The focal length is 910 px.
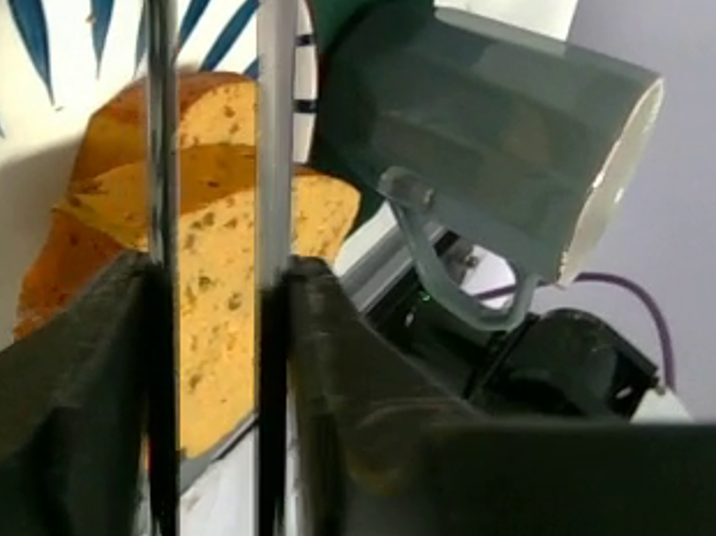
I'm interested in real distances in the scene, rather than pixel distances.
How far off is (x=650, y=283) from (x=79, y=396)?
811 mm

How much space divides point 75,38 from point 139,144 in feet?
0.102

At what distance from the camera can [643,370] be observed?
0.565m

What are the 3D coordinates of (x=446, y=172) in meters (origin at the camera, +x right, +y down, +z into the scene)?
(0.031, -0.034, 0.323)

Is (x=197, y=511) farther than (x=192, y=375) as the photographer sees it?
Yes

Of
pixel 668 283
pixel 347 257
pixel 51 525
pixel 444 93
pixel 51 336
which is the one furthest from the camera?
pixel 668 283

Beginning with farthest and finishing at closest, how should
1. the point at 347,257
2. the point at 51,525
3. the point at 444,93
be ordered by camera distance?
the point at 347,257
the point at 444,93
the point at 51,525

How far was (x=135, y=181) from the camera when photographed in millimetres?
206

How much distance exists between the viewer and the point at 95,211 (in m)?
0.195

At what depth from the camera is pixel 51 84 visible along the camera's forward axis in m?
0.208

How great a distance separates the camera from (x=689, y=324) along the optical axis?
33.40 inches

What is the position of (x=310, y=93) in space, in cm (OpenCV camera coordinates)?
(-1.6, -5.9, 30.2)

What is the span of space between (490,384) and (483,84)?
28.0 centimetres

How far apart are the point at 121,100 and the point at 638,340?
2.425ft

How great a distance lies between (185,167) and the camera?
217mm

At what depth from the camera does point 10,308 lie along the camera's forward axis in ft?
0.772

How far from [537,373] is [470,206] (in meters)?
0.240

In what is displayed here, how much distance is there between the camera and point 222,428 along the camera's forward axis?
0.881ft

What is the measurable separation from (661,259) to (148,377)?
75.2 centimetres

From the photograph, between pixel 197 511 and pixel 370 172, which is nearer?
pixel 370 172

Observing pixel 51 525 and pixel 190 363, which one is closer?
pixel 51 525

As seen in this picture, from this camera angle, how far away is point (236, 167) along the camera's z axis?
22.6 centimetres

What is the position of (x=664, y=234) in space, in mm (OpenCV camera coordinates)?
(261, -31, 813)
